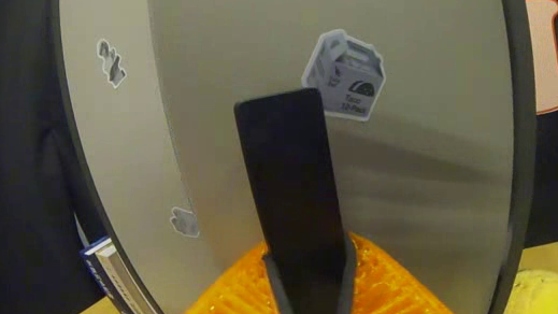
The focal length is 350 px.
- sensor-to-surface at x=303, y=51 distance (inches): 4.9
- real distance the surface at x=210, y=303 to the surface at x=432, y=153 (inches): 4.3
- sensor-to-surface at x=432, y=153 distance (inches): 5.4
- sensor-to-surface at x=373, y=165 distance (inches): 5.5
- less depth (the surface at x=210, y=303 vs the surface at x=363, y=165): surface at x=210, y=303
